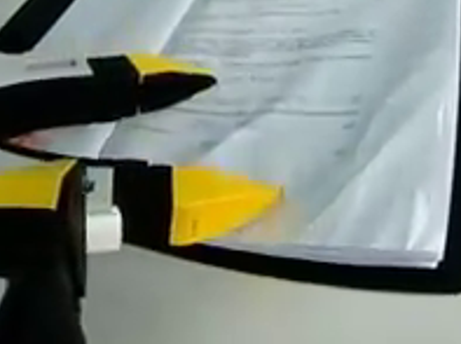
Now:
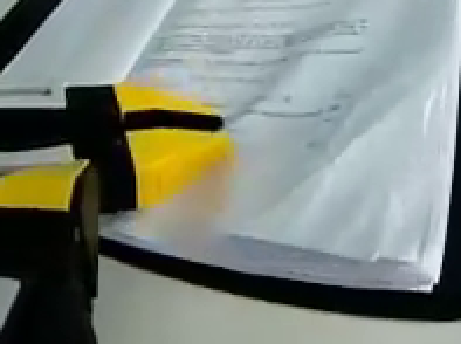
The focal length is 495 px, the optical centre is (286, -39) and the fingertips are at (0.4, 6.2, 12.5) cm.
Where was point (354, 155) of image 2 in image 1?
[368, 153]
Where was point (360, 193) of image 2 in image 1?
[376, 188]
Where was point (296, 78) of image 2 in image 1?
[309, 80]
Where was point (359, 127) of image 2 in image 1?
[370, 127]
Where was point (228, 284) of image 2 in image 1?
[247, 267]
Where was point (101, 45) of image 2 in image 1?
[117, 46]
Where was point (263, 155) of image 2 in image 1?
[280, 151]
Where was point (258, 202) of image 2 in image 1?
[277, 193]
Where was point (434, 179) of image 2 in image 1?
[442, 172]
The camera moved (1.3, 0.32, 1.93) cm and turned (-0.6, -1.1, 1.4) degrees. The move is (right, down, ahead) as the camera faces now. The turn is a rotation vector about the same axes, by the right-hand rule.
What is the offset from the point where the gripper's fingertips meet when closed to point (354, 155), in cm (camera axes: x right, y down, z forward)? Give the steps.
Same point in image 1: (368, 153)
Lens distortion: noticeable, but triangulation still works here
Corrected for the turn = (368, 153) rotated by (0.6, 1.1, -1.4) degrees = (382, 146)
Parallax in x = 382 - 354 = 28 px
Pixels from centre = 382 - 286 = 96 px
Depth = (focal length × move right - pixels from centre × move ahead) / parallax = (495 × 1.3 - 96 × 1.93) / 28 = (643.5 - 185.28) / 28 = 458.22 / 28 = 16.4 cm
Right of the camera ≈ 2.4 cm
Down from the camera ≈ 6.9 cm
From the fingertips = (right, down, depth) - fingertips = (2.4, 6.9, 16.4) - (0.4, 6.2, 12.5) = (2.0, 0.7, 3.9) cm
Between the fingers? no
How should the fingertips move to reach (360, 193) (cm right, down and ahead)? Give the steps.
Same point in image 1: (376, 188)
Lens distortion: noticeable, but triangulation still works here
Corrected for the turn = (376, 188) rotated by (0.6, 1.1, -1.4) degrees = (391, 180)
Parallax in x = 391 - 360 = 31 px
Pixels from centre = 391 - 286 = 105 px
Depth = (focal length × move right - pixels from centre × move ahead) / parallax = (495 × 1.3 - 105 × 1.93) / 31 = (643.5 - 202.65) / 31 = 440.85 / 31 = 14.2 cm
Right of the camera ≈ 2.3 cm
Down from the camera ≈ 7.3 cm
From the fingertips = (right, down, depth) - fingertips = (2.3, 7.3, 14.2) - (0.4, 6.2, 12.5) = (1.9, 1.1, 1.7) cm
Between the fingers? no
